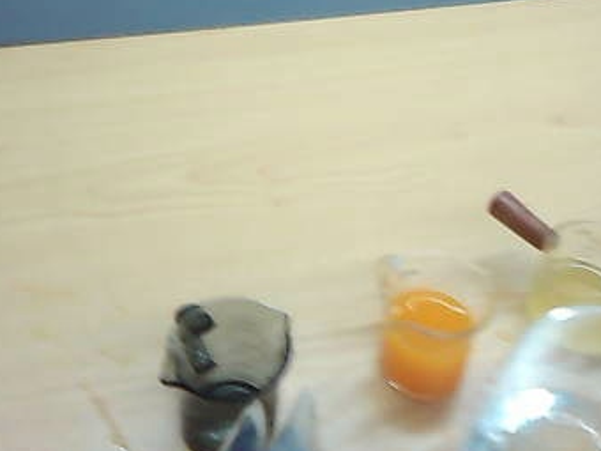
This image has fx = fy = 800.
The breadth of the orange juice is about 4 centimetres.
